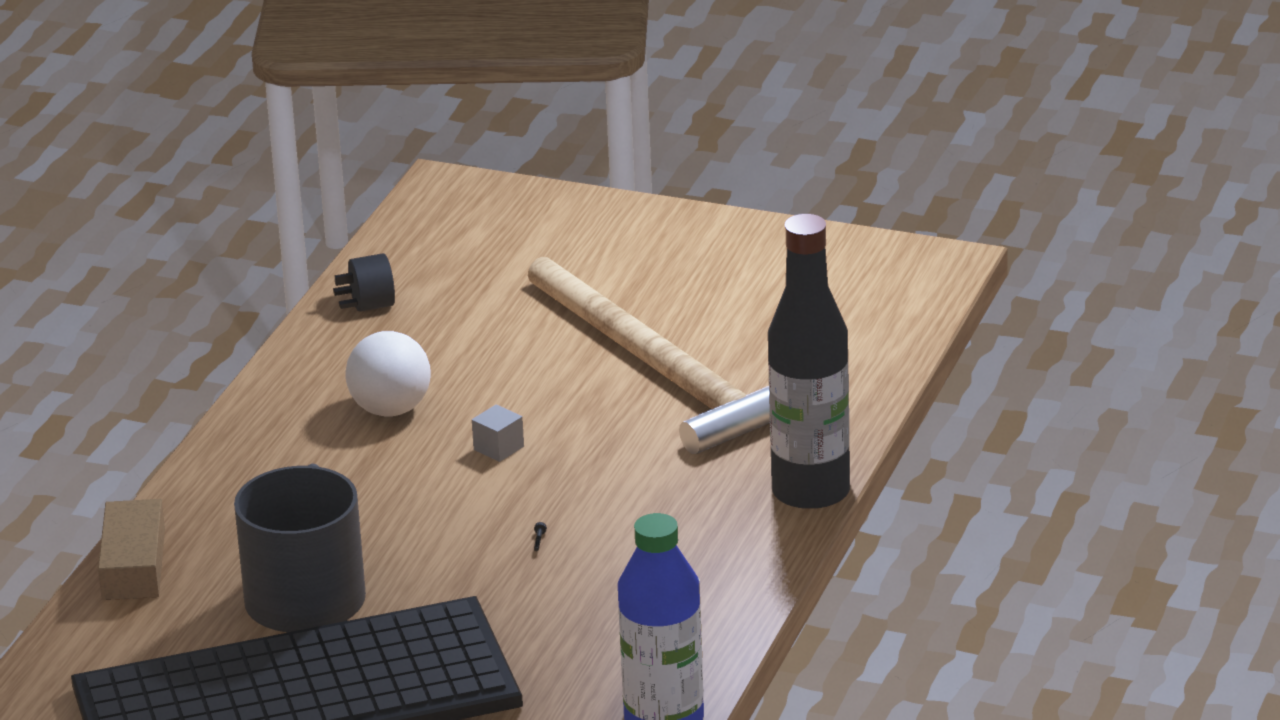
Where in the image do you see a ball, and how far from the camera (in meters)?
[387, 373], 3.421 meters

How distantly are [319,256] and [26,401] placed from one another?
45.5 cm

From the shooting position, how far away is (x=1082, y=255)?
211.57 inches

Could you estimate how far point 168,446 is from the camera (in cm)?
508.2

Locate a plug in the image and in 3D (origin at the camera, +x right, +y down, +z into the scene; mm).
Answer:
[367, 283], at (-221, -62, 3577)

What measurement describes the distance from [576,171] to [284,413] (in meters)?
2.155

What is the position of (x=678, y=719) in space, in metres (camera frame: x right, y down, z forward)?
(0.027, 0.252, 3.082)

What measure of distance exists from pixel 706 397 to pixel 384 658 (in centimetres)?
41.0

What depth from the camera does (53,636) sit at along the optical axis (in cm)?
322.3

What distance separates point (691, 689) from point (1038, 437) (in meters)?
2.002

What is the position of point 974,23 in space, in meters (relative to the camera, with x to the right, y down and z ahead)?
(0.449, -0.451, 5.907)

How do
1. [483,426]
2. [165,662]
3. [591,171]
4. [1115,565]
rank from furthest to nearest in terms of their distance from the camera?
[591,171] → [1115,565] → [483,426] → [165,662]

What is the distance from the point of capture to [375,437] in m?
3.438

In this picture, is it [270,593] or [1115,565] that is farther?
[1115,565]

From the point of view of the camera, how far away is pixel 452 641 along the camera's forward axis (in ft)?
10.399

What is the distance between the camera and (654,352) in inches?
137.41

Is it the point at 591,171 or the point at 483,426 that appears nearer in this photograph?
the point at 483,426

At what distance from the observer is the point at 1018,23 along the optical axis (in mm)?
5902

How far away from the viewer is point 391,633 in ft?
10.436
